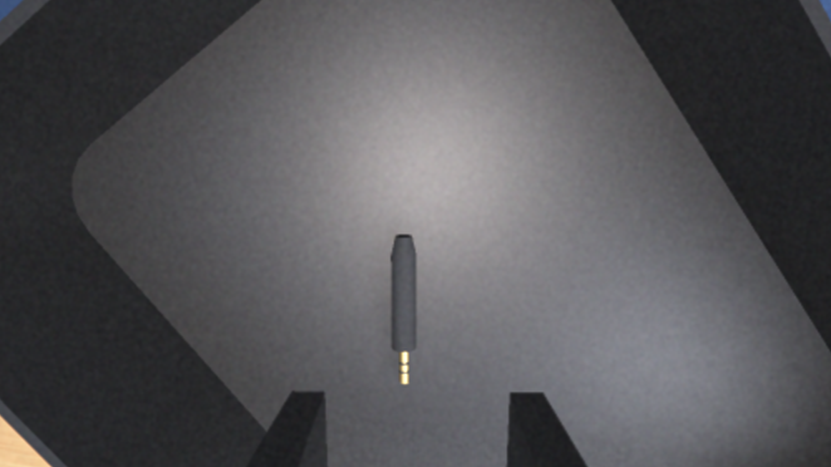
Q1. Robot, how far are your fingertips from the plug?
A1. The fingertips are 0.081 m from the plug.

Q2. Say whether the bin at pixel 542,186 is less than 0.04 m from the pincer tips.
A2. No.

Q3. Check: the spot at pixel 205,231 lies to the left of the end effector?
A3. Yes.

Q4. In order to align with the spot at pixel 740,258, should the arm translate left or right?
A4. Right, that's it.

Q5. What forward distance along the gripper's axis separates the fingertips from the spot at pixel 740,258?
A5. Still 0.090 m.

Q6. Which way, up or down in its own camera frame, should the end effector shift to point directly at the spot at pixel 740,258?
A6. Up from the camera's view.

